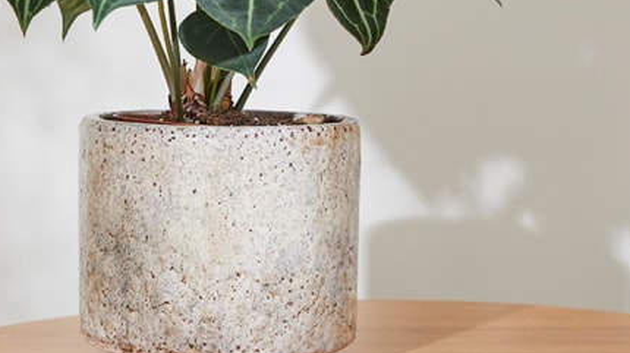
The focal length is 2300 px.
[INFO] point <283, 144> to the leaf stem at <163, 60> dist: 0.10 meters
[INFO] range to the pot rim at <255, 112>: 1.32 meters
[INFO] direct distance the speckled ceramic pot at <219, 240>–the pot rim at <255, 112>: 0.12 meters
